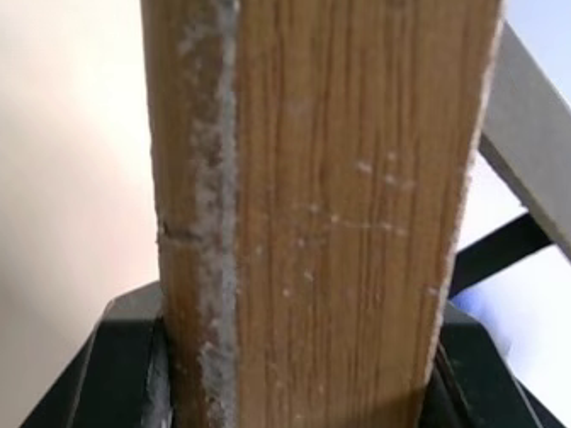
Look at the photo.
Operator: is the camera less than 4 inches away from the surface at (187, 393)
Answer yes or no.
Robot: yes
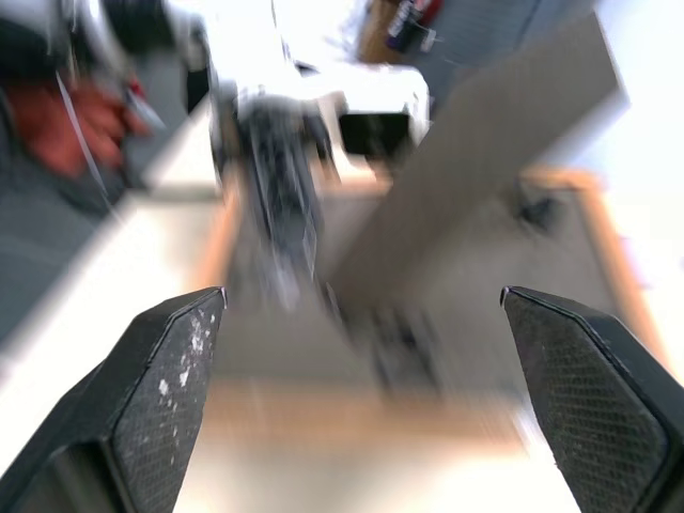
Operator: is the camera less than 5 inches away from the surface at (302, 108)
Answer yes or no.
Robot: no
